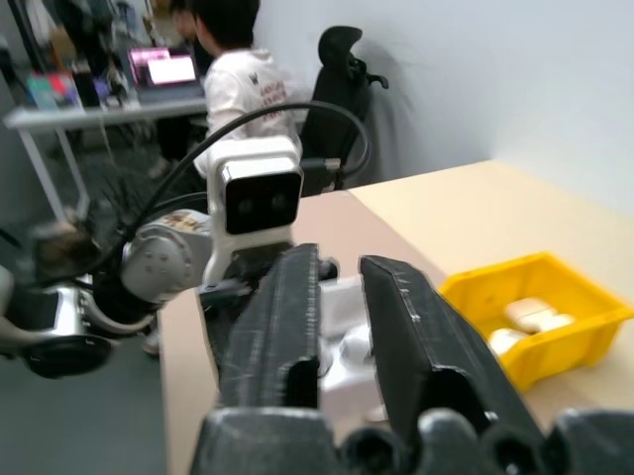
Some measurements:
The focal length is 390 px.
Does the spot at x=407, y=239 lie farther from the camera than the spot at x=251, y=262?
A) Yes
B) No
A) Yes

Estimate the camera's range to the spot at x=529, y=159.
A) 126.1cm
B) 293.5cm
C) 82.7cm
D) 192.4cm
C) 82.7cm

Estimate the distance from the camera to the spot at x=105, y=352.
A) 203.6cm
B) 112.0cm
C) 33.9cm
D) 61.6cm
C) 33.9cm

Is the spot at x=179, y=168 out past 10cm from the camera?
A) Yes
B) No
A) Yes

Which object, the spot at x=116, y=290 or the spot at x=242, y=200, has more distance to the camera?
A) the spot at x=242, y=200
B) the spot at x=116, y=290
B) the spot at x=116, y=290

Measure the spot at x=116, y=290 to the spot at x=242, y=200, straight line.
A) 6.5cm
B) 10.7cm
C) 4.0cm
D) 17.6cm
D) 17.6cm

